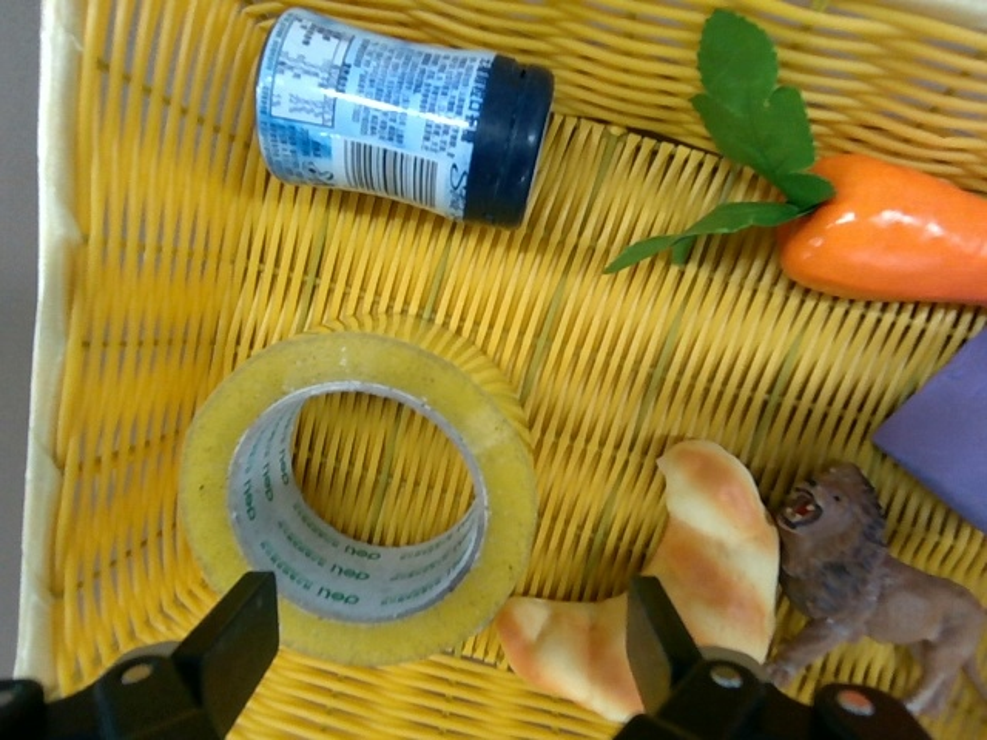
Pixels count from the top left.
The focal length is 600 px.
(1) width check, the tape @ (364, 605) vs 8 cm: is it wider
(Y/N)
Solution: Y
